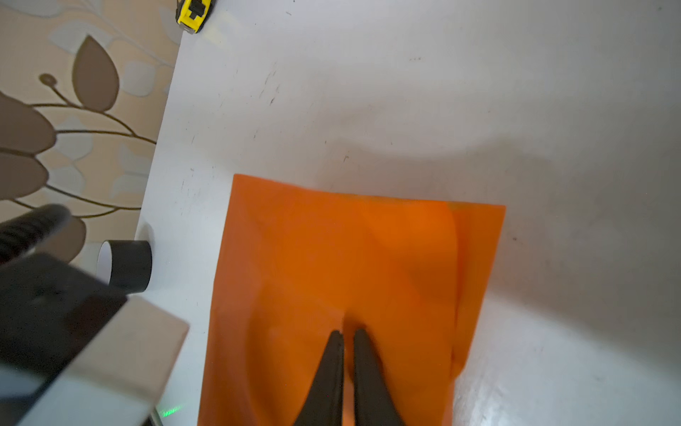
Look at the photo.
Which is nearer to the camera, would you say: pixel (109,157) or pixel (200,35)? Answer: pixel (200,35)
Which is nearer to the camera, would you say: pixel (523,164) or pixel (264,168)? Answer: pixel (523,164)
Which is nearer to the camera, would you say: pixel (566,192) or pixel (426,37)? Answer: pixel (566,192)
